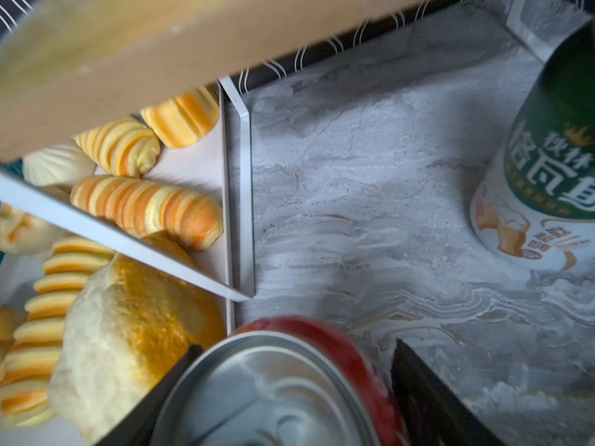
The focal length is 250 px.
Depth reading at the point at column 546, row 139? Roughly is fine. Approximately 0.09 meters.
Camera-to-point at column 497, row 410 range? Roughly is fine. Approximately 0.13 meters.
Is it more than 0.4 meters from the camera to the point at column 409, row 119? Nope.
what is distance of the point at column 32, row 249 to the camera
Roughly is fine. Approximately 0.26 meters.
How far back from the lens is the point at column 182, row 319? Roughly is fine. Approximately 0.15 meters.
Length of the straight line joining the point at column 546, row 139 and the point at column 409, row 119? Roughly is fine. Approximately 0.14 meters.
Quick one: depth of the point at column 393, row 98? Roughly is fine. Approximately 0.24 meters.
At what distance from the camera does the point at column 407, row 100 appear? Roughly is fine. Approximately 0.23 meters.
